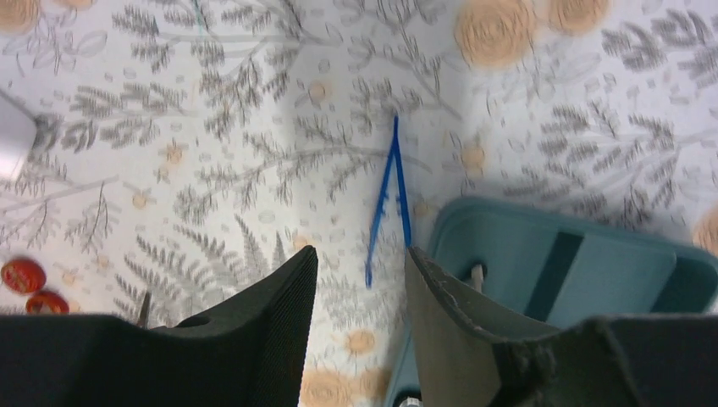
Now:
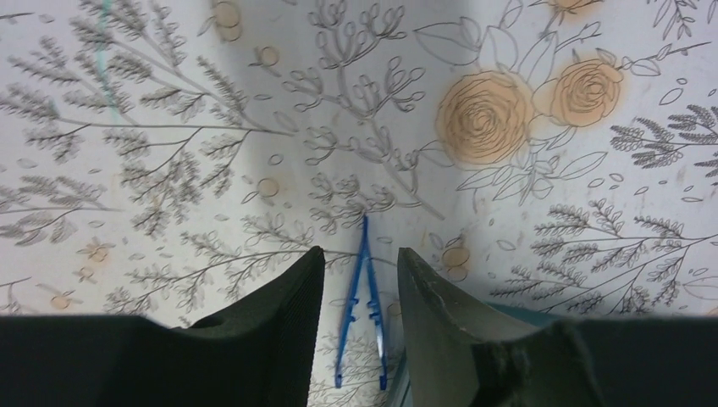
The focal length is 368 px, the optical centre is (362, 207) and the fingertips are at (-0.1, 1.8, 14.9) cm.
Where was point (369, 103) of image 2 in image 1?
[401, 15]
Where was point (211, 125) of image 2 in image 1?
[275, 38]
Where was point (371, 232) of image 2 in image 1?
[401, 133]
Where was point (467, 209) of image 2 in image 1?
[482, 109]
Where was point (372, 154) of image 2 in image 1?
[402, 60]
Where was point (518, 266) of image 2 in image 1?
[527, 165]
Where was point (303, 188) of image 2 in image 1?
[345, 92]
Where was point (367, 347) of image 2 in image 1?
[394, 248]
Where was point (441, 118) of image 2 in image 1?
[459, 27]
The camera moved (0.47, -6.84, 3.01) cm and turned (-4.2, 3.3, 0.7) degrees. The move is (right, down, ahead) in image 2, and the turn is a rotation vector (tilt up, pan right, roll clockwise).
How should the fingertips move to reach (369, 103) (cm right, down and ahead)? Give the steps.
Same point in image 1: (401, 15)
Lens distortion: small
Without the rotation = (401, 15) rotated by (4.2, -3.3, -0.7) degrees = (378, -20)
Shift in y = -20 - 103 = -123 px
Pixels from centre = -20 - 207 = -227 px
Depth = (focal length × move down - pixels from centre × move ahead) / shift = (368 × (-6.84) - (-227) × 3.01) / (-123) = (-2517.12 - (-683.27)) / (-123) = -1833.85 / (-123) = 14.9 cm
Right of the camera = (x - centre x) × depth / focal length = (369 - 362) × 14.9 / 368 = 0.3 cm
Down from the camera = (y - centre y) × depth / focal length = (103 - 207) × 14.9 / 368 = -4.2 cm
Offset = (right, down, depth) - fingertips = (0.3, -4.2, 14.9) - (-0.1, 1.8, 14.9) = (0.4, -6.0, 0.0) cm
Between the fingers? no
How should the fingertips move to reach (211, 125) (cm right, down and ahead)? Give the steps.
Same point in image 1: (275, 38)
Lens distortion: small
Without the rotation = (275, 38) rotated by (4.2, -3.3, -0.7) degrees = (246, 2)
Shift in y = 2 - 125 = -123 px
Pixels from centre = 2 - 207 = -205 px
Depth = (focal length × move down - pixels from centre × move ahead) / shift = (368 × (-6.84) - (-205) × 3.01) / (-123) = (-2517.12 - (-617.05)) / (-123) = -1900.07 / (-123) = 15.4 cm
Right of the camera = (x - centre x) × depth / focal length = (211 - 362) × 15.4 / 368 = -6.3 cm
Down from the camera = (y - centre y) × depth / focal length = (125 - 207) × 15.4 / 368 = -3.4 cm
Offset = (right, down, depth) - fingertips = (-6.3, -3.4, 15.4) - (-0.1, 1.8, 14.9) = (-6.2, -5.2, 0.5) cm
Between the fingers? no
